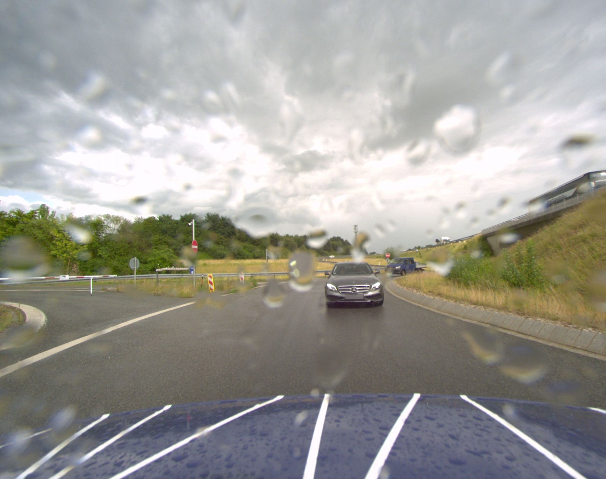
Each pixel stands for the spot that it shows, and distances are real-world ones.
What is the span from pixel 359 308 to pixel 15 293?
20016 millimetres

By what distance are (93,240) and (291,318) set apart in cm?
3450

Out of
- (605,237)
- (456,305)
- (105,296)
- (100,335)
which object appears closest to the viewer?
(100,335)

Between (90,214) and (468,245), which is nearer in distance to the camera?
(90,214)

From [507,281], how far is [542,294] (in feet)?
4.05

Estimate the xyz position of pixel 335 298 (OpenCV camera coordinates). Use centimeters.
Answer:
(103, 178, 782)

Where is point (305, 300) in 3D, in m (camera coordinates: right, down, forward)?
(0.20, 2.57, 10.98)

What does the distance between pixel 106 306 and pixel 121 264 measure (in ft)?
85.4

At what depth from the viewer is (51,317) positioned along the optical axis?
8.60 meters

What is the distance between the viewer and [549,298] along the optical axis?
741 cm

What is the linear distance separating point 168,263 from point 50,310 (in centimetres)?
2736

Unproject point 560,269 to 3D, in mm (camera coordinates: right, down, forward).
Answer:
(10166, 1145, 9404)

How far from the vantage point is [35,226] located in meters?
32.8

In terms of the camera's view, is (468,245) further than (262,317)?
Yes

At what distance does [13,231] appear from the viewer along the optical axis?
31.8 meters

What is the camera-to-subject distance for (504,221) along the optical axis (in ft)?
159

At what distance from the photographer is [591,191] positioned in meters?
21.1

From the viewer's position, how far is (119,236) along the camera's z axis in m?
36.4

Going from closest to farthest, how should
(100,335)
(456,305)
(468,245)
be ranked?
(100,335)
(456,305)
(468,245)

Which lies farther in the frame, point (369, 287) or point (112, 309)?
point (112, 309)

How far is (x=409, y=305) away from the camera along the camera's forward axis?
28.2 ft

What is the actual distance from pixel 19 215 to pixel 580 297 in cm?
4629

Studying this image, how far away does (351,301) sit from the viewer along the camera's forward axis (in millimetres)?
7813
